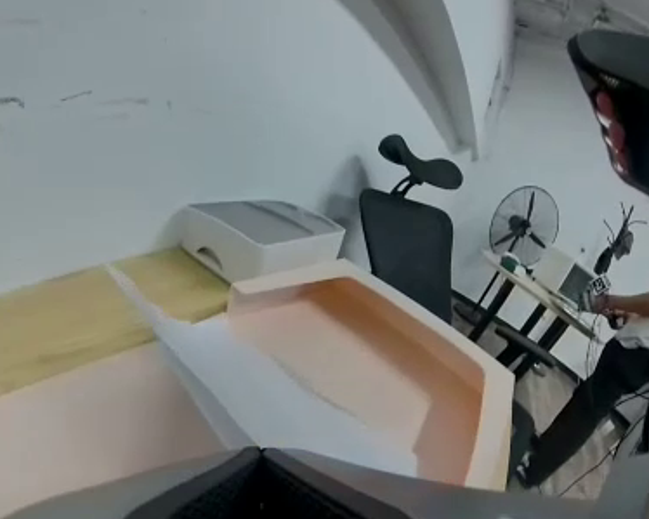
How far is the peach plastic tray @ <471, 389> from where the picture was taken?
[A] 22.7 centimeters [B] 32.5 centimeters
[B]
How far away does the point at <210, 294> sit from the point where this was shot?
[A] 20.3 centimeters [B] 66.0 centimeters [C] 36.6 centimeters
[C]
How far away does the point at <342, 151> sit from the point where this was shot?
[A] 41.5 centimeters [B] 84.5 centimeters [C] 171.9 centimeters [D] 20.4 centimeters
[B]
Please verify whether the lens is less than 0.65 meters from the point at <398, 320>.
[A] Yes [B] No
[A]
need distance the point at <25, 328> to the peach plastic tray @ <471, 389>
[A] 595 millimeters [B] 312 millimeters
[A]
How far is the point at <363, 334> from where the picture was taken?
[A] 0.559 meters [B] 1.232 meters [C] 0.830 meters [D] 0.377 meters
[D]
